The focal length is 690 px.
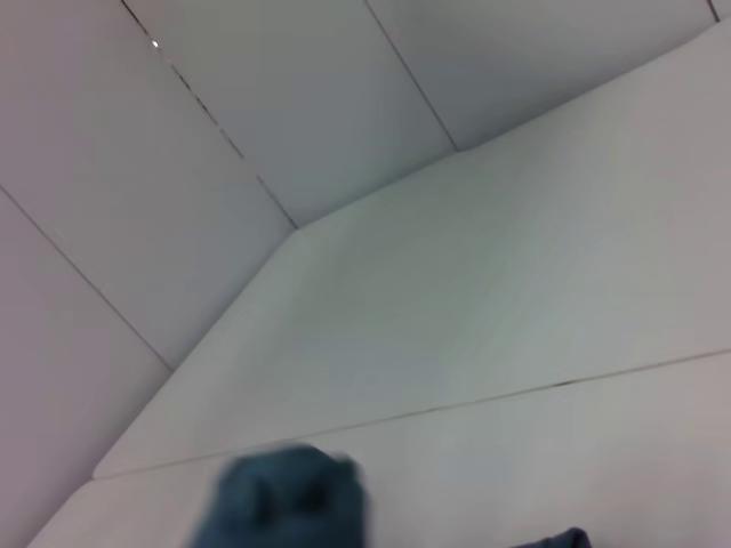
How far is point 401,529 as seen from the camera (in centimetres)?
45.2

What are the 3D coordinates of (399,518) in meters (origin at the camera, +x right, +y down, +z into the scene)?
(0.018, 0.161, 0.462)

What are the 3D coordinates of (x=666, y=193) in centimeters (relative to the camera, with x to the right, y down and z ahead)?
(25.1, -7.1, 59.5)

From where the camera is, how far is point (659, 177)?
2.056 feet

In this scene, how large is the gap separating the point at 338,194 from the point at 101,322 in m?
0.45

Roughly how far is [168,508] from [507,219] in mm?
459

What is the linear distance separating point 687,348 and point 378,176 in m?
0.79

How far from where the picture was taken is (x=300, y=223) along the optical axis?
1.30 m

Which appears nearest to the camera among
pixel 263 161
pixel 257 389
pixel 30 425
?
pixel 257 389

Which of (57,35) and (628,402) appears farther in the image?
(57,35)

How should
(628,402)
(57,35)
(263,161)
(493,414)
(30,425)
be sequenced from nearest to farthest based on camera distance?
1. (628,402)
2. (493,414)
3. (30,425)
4. (57,35)
5. (263,161)

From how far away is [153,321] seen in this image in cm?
107.8

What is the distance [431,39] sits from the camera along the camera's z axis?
98.2 cm

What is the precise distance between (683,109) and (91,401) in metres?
0.84

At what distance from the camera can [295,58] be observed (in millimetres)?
1088

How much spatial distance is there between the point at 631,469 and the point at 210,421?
1.781ft

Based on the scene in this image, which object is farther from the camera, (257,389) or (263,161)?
(263,161)

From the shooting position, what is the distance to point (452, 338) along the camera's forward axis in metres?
0.62

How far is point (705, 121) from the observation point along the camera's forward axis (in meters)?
0.66

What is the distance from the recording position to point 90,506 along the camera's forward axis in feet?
2.70

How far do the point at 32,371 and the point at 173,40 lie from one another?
0.58 metres

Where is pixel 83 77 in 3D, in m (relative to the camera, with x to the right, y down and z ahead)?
(-0.437, -0.304, 1.061)

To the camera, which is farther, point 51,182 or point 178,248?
point 178,248
